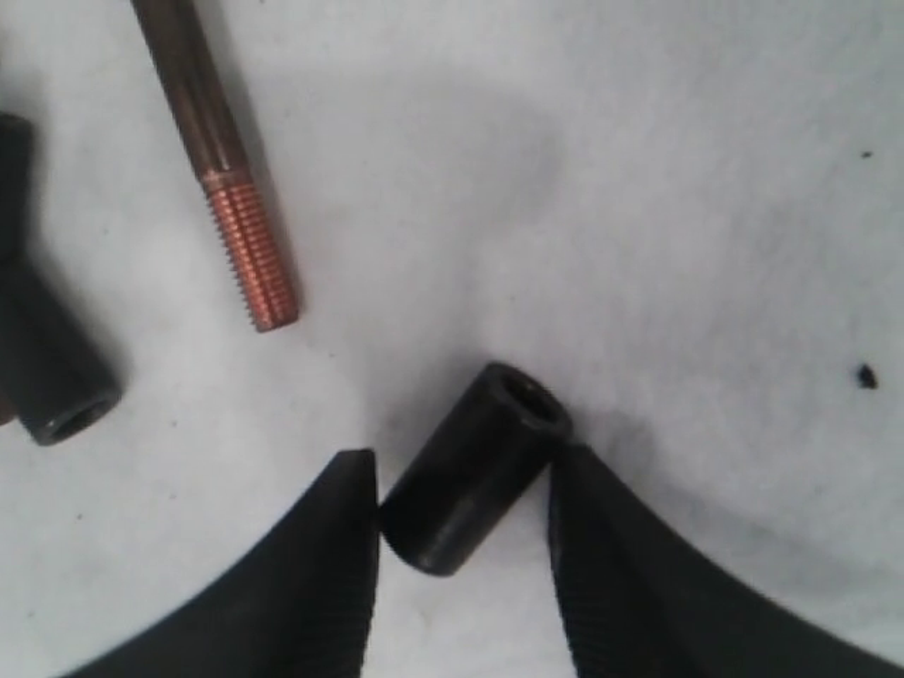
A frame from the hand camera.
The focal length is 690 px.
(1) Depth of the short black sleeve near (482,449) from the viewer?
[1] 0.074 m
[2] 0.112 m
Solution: 2
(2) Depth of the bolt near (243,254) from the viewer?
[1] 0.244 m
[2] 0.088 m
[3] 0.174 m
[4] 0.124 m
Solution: 4
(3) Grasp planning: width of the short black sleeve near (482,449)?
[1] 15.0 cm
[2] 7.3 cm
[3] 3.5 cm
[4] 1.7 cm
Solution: 4
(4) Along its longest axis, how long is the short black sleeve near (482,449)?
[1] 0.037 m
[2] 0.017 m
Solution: 1
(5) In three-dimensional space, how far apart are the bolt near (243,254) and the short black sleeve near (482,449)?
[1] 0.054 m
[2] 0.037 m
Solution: 1
